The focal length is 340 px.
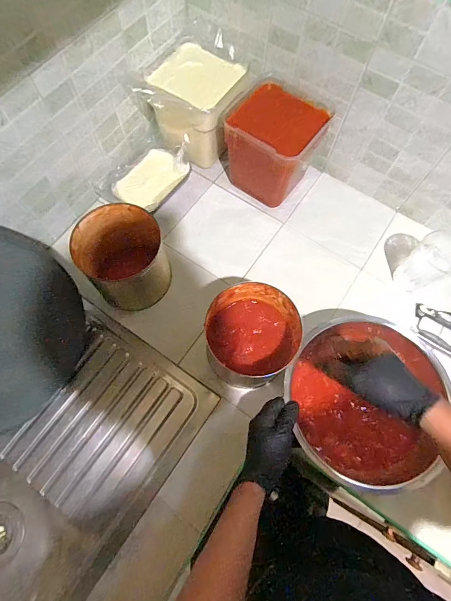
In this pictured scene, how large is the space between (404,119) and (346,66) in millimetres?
143

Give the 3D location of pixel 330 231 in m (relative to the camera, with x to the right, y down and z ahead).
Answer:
(0.238, -0.157, 0.767)

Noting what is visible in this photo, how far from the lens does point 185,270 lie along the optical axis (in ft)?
2.378

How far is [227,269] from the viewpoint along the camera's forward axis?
74.1cm

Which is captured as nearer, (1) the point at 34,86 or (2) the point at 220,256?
(1) the point at 34,86

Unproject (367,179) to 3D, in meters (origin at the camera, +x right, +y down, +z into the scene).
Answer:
(0.327, -0.280, 0.780)

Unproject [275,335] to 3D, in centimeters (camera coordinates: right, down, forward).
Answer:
(9.1, 6.3, 61.1)

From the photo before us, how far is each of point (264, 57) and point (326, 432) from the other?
730mm

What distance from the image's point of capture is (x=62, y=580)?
558 mm

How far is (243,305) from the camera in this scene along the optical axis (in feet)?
2.013

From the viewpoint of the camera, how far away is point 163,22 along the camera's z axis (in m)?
0.681

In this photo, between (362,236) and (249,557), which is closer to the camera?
(249,557)

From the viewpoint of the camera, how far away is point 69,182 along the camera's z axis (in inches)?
27.02

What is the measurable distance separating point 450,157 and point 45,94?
2.369ft

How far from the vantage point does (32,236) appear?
685mm

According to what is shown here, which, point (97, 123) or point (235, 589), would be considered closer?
point (235, 589)

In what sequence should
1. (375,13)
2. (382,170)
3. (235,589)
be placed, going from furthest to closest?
(382,170), (375,13), (235,589)

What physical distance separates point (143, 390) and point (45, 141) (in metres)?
0.484

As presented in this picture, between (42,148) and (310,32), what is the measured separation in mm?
520

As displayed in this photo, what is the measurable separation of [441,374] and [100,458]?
24.09 inches

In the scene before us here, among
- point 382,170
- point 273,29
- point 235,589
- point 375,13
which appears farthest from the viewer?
point 382,170

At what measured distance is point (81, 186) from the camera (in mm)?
713

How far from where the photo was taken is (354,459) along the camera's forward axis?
0.571m
